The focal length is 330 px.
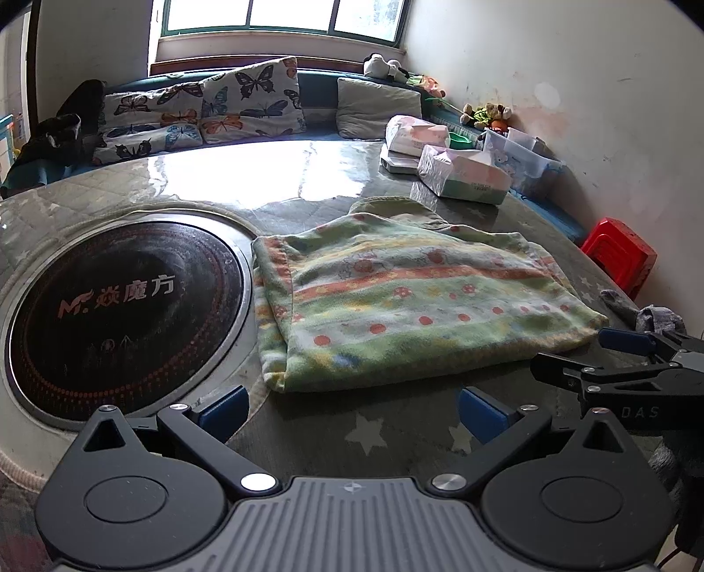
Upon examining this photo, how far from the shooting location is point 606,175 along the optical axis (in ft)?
3.993

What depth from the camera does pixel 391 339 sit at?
195mm

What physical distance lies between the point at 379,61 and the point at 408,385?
7.666 ft

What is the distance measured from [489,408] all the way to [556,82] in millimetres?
2104

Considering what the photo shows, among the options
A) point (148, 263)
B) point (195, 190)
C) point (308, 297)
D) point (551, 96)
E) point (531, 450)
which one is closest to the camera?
point (531, 450)

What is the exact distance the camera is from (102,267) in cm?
23.3

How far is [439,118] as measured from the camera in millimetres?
1986

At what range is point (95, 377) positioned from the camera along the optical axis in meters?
0.163

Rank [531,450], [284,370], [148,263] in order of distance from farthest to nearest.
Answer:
[148,263] → [284,370] → [531,450]

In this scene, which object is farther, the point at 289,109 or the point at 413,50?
the point at 413,50

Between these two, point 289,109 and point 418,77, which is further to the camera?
point 418,77

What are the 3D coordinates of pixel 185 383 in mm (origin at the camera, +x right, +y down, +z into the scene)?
(-104, 46, 179)

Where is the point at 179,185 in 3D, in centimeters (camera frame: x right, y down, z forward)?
(-22.4, -15.9, 35.3)

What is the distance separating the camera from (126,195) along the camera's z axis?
32.3 cm

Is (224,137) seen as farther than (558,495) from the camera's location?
Yes

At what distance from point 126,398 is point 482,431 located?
0.196 metres

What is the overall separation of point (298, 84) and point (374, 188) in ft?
5.625

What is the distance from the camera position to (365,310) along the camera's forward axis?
21.2 cm

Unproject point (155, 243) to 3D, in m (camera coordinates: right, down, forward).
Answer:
(-0.192, -0.063, 0.267)

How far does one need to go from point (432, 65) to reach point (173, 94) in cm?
201.0

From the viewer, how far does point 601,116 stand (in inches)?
43.98

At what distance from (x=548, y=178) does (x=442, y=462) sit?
1807 millimetres

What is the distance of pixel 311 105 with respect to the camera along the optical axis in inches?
67.46
